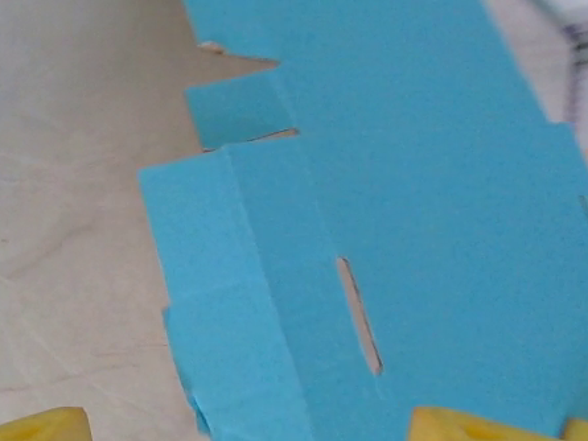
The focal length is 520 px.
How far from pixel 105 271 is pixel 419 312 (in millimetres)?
130

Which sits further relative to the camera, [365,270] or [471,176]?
[471,176]

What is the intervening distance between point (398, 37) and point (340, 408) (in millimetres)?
167

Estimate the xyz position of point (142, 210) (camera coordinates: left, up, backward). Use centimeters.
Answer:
(6.8, 0.4, -22.9)

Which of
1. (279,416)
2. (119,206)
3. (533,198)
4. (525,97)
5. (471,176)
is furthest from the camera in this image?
(525,97)

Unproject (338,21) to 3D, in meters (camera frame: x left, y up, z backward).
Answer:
(-0.019, 0.084, -0.226)

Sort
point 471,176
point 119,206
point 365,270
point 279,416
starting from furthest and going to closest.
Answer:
point 471,176, point 119,206, point 365,270, point 279,416

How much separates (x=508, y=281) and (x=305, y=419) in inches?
4.90

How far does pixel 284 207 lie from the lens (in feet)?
0.582

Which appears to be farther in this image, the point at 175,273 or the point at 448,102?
the point at 448,102

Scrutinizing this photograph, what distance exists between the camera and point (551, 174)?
28.3 centimetres

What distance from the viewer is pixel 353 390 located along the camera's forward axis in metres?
0.170

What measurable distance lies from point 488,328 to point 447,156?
76mm

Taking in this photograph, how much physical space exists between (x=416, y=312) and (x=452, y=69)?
127mm

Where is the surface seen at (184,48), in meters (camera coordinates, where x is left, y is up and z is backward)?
(0.052, 0.081, -0.243)

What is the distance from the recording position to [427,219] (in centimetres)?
21.7

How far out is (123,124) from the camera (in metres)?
0.222

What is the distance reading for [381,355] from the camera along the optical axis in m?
0.181

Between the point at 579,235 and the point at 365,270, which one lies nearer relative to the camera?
the point at 365,270

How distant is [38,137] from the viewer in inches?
7.71

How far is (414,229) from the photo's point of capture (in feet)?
0.693

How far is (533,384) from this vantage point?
22.4 cm
